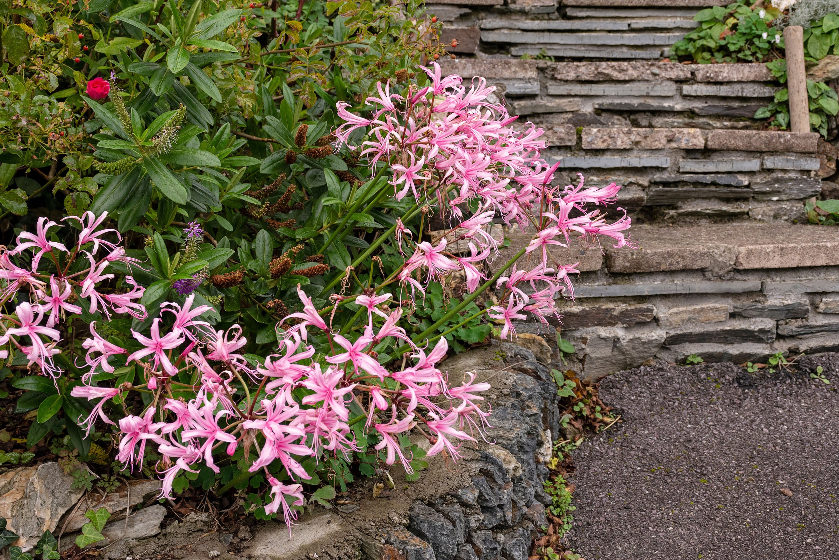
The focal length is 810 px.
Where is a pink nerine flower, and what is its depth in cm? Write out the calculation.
Location: (282, 500)
Edge pixels: (272, 476), (290, 537)
Apparent size = sqrt((290 - 272)^2 + (537 - 476)^2) = 64 px
True size: about 7.8 cm
Distance from the camera = focal length * true size / apparent size = 810 * 7.8 / 64 = 98.7 cm
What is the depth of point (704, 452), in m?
1.906
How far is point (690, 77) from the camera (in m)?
2.501
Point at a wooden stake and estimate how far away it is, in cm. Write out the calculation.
Location: (797, 79)
Edge pixels: (793, 25), (800, 132)
Apparent size = sqrt((800 - 793)^2 + (132 - 25)^2) = 107 px
True size: about 32.8 cm
Distance from the camera = focal length * true size / apparent size = 810 * 32.8 / 107 = 248.3 cm
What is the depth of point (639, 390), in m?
2.108
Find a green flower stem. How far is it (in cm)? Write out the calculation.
Location: (469, 298)
Edge pixels: (414, 342), (526, 247)
Apparent size = sqrt((526 - 414)^2 + (342 - 247)^2) = 147 px
True size: about 21.7 cm
Distance from the camera = focal length * true size / apparent size = 810 * 21.7 / 147 = 119.6 cm
